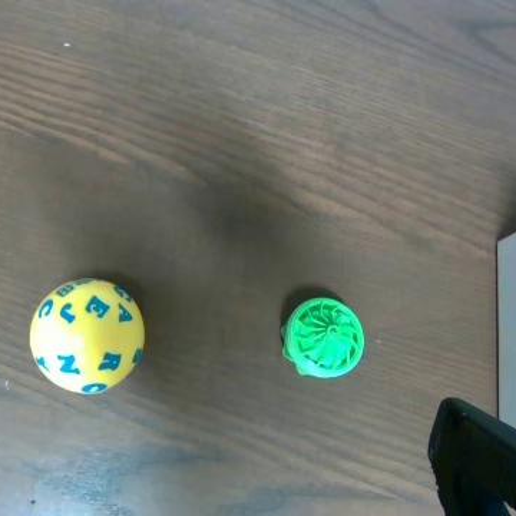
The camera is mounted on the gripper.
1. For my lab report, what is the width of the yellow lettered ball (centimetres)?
6.3 centimeters
